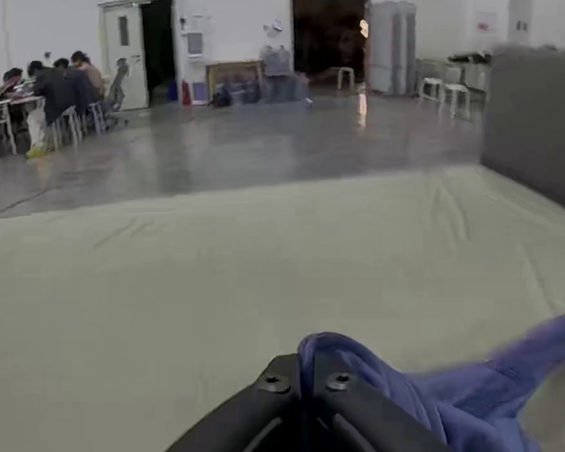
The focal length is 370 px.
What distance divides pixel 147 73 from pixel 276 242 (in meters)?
6.709

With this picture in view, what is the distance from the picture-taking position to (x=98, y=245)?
3.108 ft

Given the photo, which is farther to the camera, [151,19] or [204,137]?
[151,19]

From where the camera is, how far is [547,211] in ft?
3.177

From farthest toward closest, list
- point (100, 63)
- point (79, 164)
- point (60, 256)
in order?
1. point (100, 63)
2. point (79, 164)
3. point (60, 256)

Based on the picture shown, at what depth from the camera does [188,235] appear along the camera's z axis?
3.246 feet

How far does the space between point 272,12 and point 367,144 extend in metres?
4.075

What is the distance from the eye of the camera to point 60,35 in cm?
530.5

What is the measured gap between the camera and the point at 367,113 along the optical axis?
202.94 inches

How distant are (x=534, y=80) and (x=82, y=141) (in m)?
4.979

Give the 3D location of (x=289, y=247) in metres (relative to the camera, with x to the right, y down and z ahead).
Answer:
(0.016, 0.054, 0.906)

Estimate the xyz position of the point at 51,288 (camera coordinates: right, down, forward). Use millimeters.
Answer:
(-555, 159, 773)

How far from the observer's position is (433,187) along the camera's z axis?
1.195 m

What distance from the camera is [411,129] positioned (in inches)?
165.45

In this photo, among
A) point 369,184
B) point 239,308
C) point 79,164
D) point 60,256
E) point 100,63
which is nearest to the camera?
point 239,308

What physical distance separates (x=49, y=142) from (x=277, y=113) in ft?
10.765

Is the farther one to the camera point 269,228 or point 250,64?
point 250,64

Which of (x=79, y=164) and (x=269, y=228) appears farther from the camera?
(x=79, y=164)

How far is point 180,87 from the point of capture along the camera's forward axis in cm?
620.7

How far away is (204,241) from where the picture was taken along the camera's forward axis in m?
0.955

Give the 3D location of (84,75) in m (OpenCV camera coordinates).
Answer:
(-2.661, -1.942, 4.177)

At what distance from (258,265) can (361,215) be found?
36.8 centimetres

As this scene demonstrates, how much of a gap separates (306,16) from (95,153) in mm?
4986
